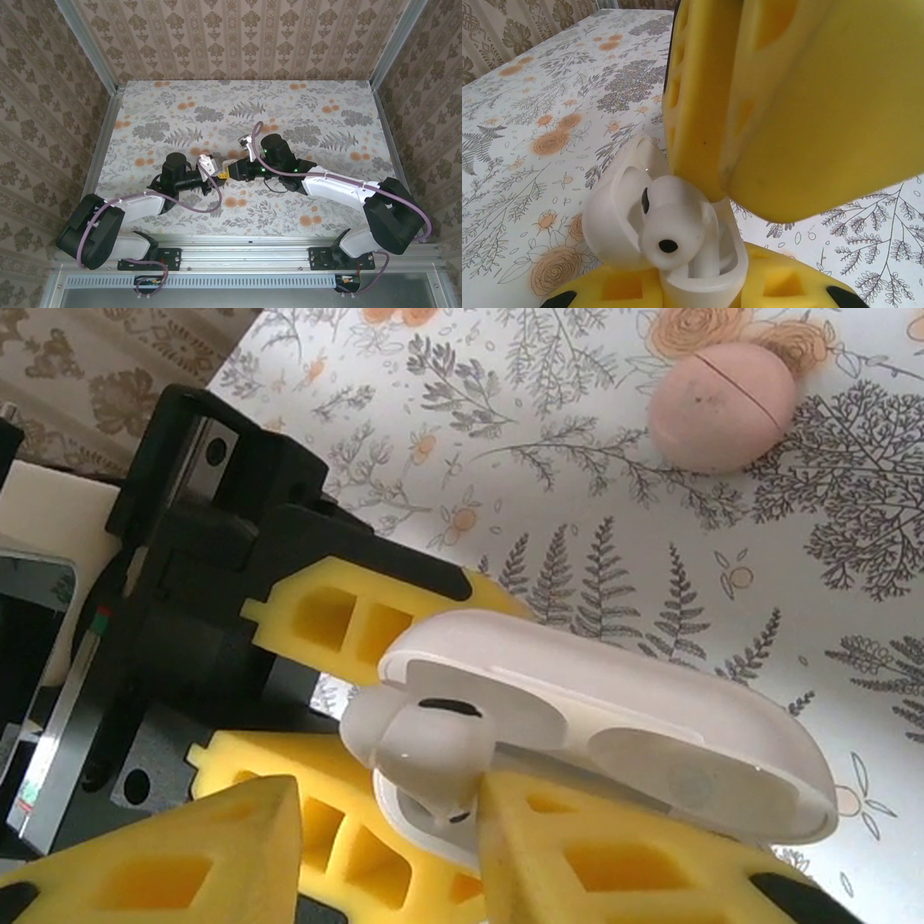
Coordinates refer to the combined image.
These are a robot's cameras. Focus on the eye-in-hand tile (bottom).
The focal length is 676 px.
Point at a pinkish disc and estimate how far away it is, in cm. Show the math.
Position in the image: (723, 402)
Edges: (723, 345), (723, 473)
Apparent span = 473 − 345 = 128 px
Physical span ≈ 4.7 cm
Depth = focal length × physical span ÷ apparent span = 676 × 4.7 ÷ 128 = 24.8 cm
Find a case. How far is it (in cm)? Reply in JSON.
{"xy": [633, 712], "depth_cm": 8.2}
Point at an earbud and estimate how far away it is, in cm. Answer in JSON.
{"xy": [417, 746], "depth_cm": 9.2}
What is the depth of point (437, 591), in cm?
11.6
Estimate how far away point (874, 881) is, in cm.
17.6
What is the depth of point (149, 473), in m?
0.133
